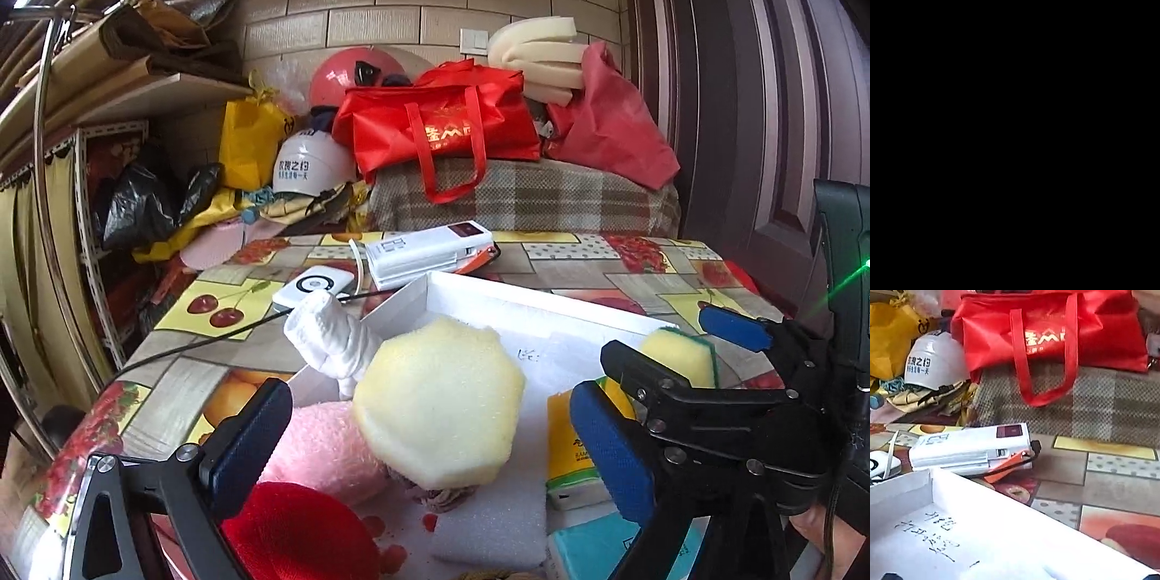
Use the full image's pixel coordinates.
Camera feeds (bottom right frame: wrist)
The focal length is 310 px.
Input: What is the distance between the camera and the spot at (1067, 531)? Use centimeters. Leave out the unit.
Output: 20.4
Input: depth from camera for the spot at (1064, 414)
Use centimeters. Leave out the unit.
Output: 61.7
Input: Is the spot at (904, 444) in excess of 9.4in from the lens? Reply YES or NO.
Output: YES.
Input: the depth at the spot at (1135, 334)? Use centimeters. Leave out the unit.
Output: 57.3
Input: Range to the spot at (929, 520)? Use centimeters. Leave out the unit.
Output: 26.9
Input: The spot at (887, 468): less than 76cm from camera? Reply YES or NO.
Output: YES.
